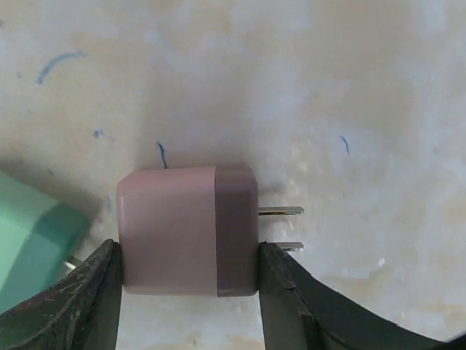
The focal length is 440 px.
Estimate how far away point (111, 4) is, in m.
0.151
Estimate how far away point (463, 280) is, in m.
0.176
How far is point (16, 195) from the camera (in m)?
0.147
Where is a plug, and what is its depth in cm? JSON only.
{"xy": [188, 209], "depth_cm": 13.9}
